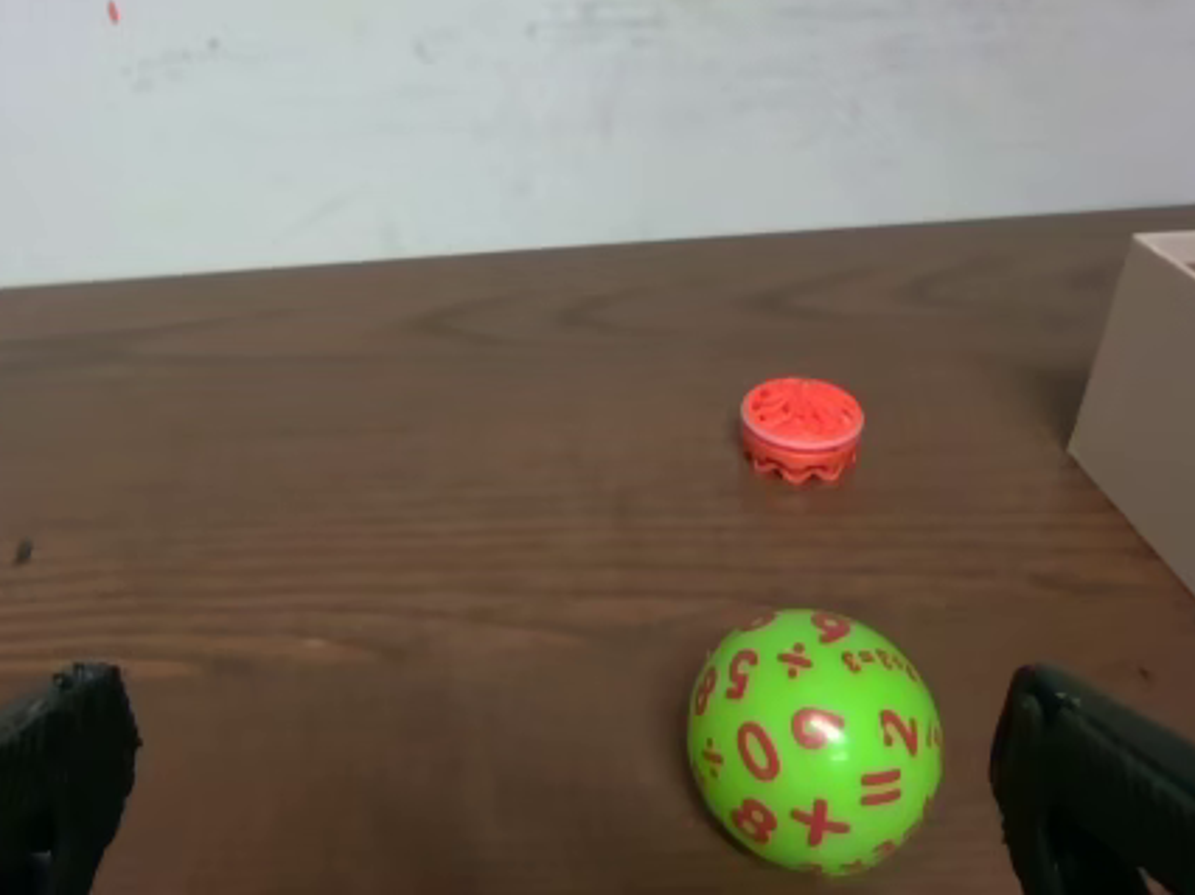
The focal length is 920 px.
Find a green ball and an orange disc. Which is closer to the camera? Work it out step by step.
Green ball: at (812, 739), depth ≈ 21.3 cm
Orange disc: at (800, 413), depth ≈ 39.1 cm
Depths: 21.3 < 39.1
Closer to the camera: green ball
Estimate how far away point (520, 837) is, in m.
0.258
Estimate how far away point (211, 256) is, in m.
0.597
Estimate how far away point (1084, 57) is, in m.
0.564
